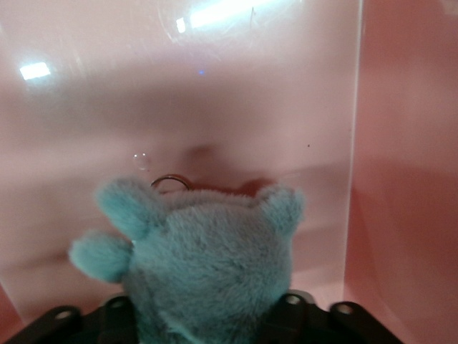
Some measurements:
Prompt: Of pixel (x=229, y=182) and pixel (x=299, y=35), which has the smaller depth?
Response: Pixel (x=299, y=35).

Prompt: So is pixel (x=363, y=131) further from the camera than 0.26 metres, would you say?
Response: No.

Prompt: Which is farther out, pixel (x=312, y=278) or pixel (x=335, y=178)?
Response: Pixel (x=312, y=278).

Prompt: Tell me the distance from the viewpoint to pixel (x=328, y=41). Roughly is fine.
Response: Approximately 0.12 metres.

